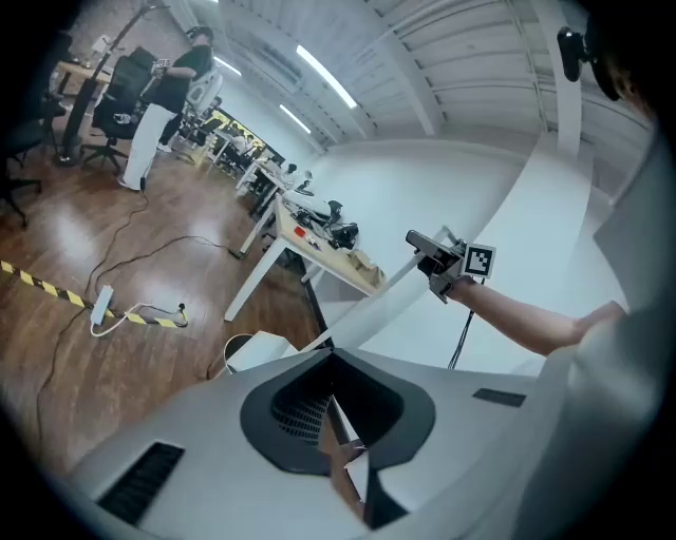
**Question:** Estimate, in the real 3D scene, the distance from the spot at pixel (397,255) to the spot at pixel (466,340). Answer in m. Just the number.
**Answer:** 0.91

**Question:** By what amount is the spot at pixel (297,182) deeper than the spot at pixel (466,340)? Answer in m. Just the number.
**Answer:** 2.84

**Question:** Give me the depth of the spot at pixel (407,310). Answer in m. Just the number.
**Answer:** 0.90

